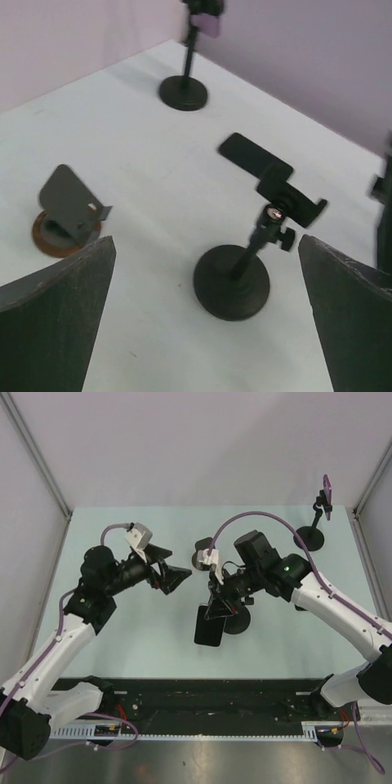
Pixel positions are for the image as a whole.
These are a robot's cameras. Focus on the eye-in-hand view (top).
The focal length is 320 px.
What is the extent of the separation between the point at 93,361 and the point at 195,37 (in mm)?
563

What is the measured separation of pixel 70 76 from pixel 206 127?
0.977 ft

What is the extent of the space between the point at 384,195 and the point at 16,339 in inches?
6.78

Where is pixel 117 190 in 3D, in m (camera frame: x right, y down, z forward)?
(-0.129, -0.009, 0.530)

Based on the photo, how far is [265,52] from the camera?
0.797 metres

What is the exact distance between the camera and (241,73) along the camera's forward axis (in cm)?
87.3

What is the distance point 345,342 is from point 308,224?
0.240m

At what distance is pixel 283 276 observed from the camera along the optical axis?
1.581 feet

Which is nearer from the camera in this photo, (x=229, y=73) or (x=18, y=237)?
(x=18, y=237)

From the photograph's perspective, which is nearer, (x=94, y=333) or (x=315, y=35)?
(x=94, y=333)

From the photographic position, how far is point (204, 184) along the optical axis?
0.569m

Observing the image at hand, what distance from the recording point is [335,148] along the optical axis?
2.283 feet

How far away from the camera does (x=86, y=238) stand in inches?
17.03

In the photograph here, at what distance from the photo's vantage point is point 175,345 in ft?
1.306

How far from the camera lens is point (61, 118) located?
0.611m

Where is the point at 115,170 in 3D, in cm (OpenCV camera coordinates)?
(-13.7, -4.3, 55.4)

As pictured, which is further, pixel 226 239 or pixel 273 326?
pixel 226 239
